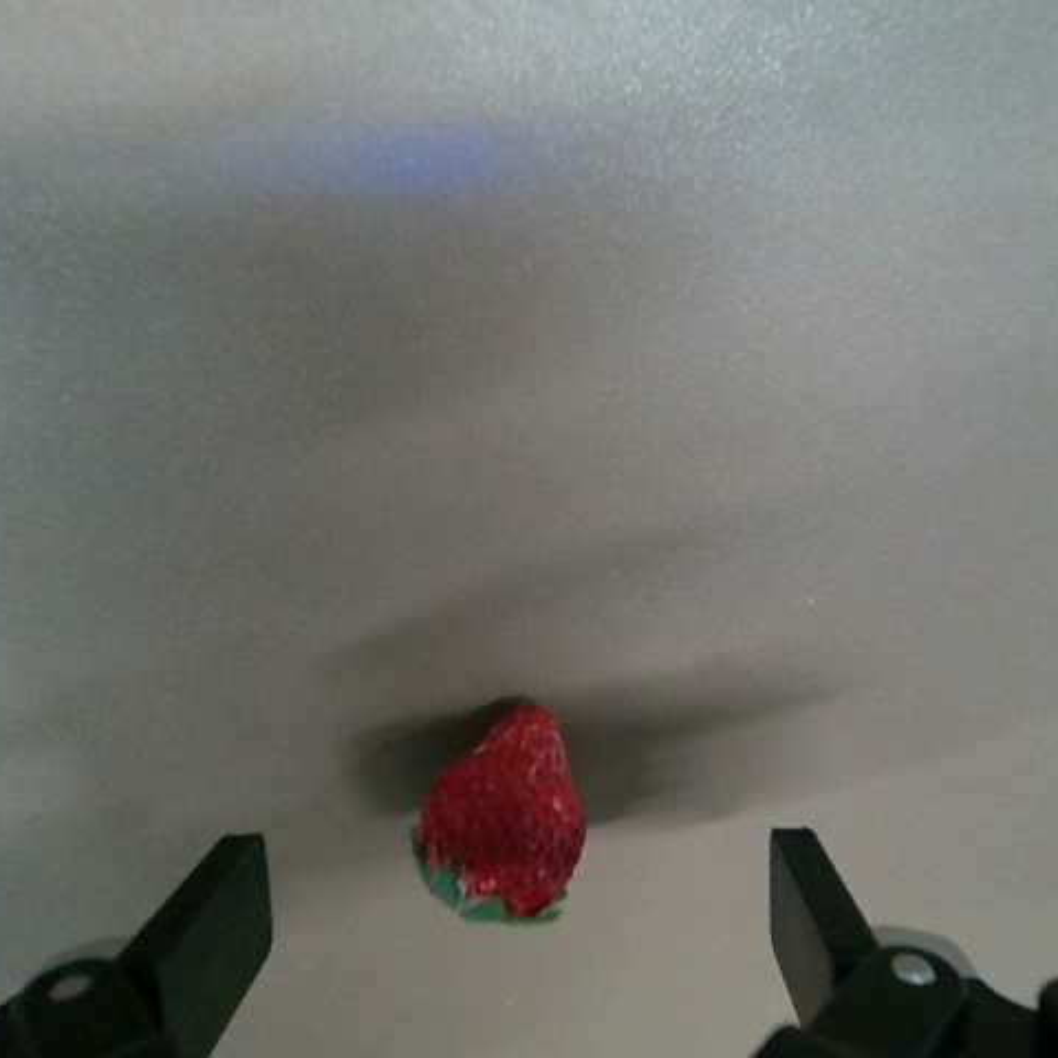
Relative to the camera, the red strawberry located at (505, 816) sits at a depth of 146 mm.
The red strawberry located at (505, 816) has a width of 27 mm.
